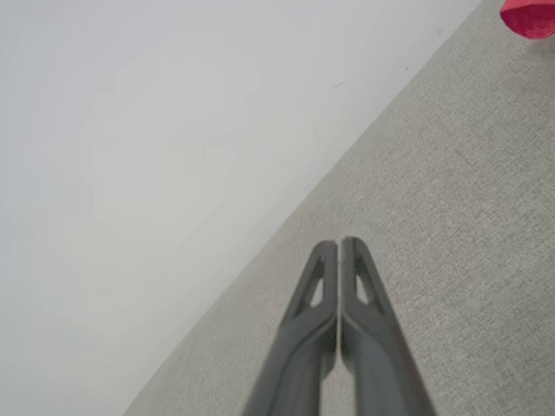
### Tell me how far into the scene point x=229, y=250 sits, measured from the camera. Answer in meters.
I'd estimate 0.749 m.

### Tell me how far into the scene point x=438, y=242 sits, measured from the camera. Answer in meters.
I'd estimate 0.238 m.

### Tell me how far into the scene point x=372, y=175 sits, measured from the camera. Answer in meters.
I'd estimate 0.352 m.

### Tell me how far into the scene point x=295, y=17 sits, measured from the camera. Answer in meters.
I'd estimate 0.547 m.

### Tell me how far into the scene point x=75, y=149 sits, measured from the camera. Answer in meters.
I'd estimate 0.636 m.

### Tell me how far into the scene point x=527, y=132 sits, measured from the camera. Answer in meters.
I'd estimate 0.220 m.

